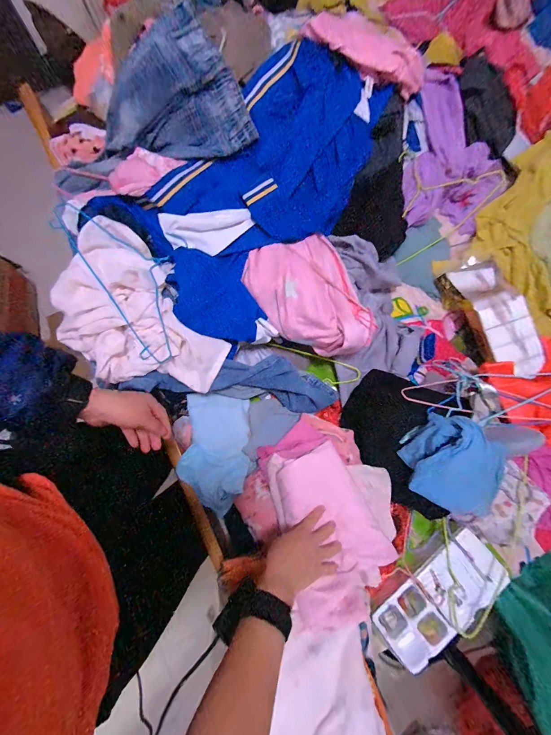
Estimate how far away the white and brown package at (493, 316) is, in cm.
69.4
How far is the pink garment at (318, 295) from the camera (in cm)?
62.9
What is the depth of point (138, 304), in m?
0.552
